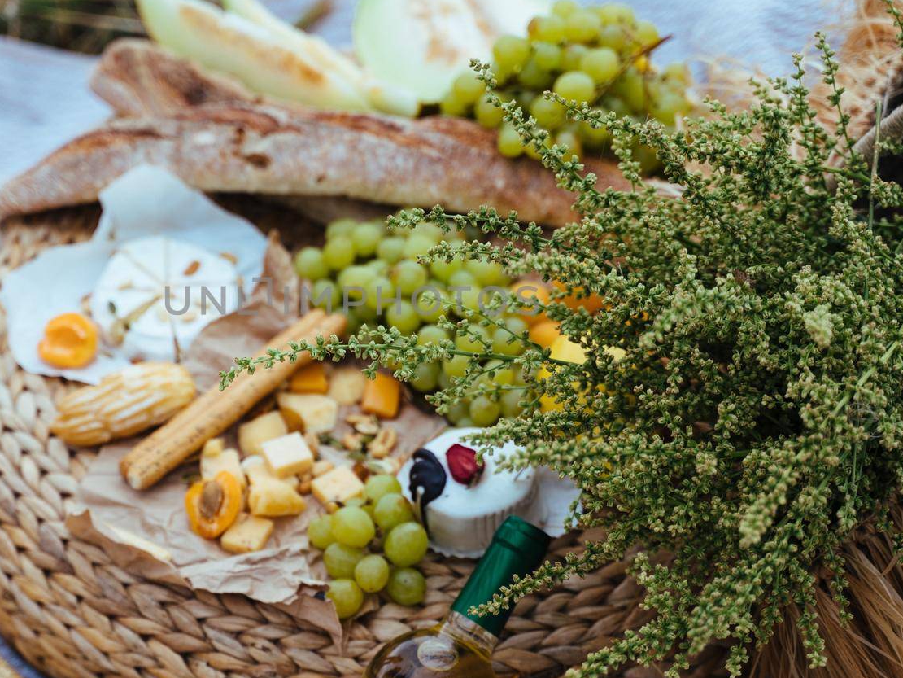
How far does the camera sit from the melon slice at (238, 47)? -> around 101.9cm
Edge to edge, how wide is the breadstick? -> around 2.2cm
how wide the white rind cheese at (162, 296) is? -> around 9.7cm
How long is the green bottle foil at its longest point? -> around 5.4cm
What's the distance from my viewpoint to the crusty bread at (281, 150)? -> around 93.4cm
